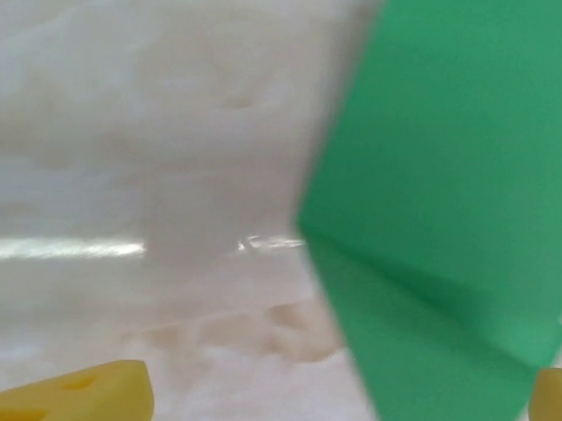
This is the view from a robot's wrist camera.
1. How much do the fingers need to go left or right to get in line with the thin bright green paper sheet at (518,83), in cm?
6.6 to the right
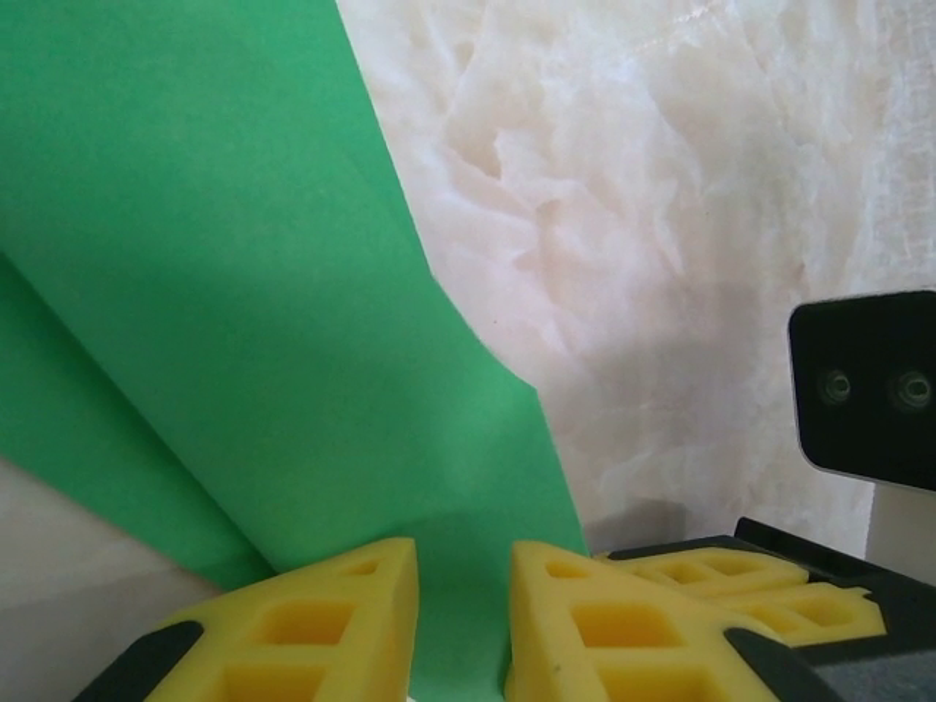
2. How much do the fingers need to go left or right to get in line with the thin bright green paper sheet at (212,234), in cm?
3.2 to the left
